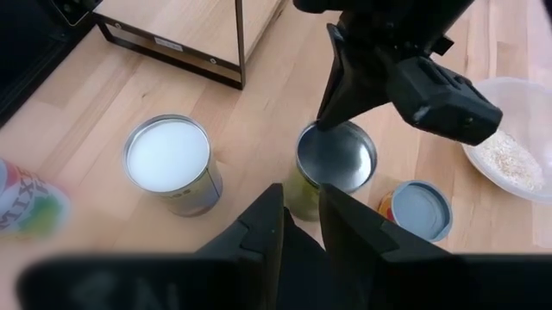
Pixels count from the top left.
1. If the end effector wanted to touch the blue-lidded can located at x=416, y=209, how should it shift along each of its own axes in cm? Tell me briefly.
13.5 cm to the right, 9.9 cm down and 15.6 cm forward, relative to the hand.
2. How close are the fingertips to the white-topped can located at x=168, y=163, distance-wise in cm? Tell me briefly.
Estimated at 14.6 cm.
